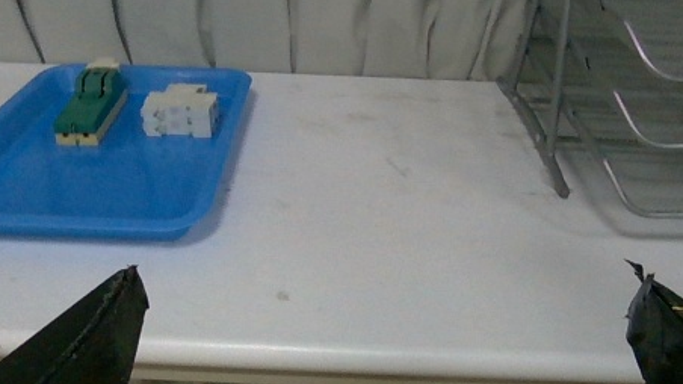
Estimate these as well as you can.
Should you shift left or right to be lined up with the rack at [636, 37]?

right

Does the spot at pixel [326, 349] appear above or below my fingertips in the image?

below

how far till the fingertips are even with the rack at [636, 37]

367 mm

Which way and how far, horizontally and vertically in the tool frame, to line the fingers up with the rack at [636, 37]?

232 mm right; 88 mm down

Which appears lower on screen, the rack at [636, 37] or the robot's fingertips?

the robot's fingertips

